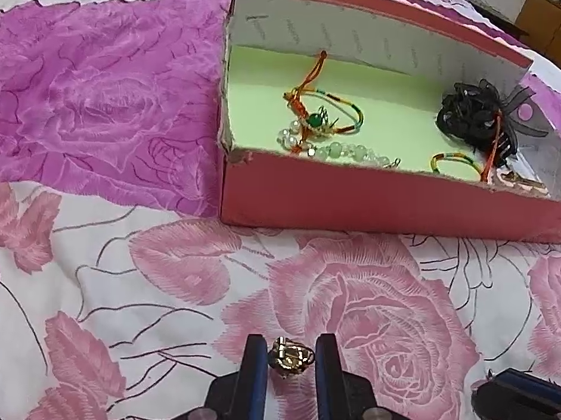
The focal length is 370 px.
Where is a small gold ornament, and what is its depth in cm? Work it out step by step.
Location: (291, 356)
Endpoints: (281, 375), (298, 341)
Size in the image = √((298 - 281)² + (375 - 341)²) = 38 px
Physical size ≈ 1.4 cm
Depth = focal length · physical size / size in the image = 370 · 1.4 / 38 = 13.6 cm
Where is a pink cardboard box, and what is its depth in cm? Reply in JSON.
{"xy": [389, 211], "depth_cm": 17.3}
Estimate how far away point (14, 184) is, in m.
0.148
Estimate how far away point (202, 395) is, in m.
0.124
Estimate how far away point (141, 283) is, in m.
0.141
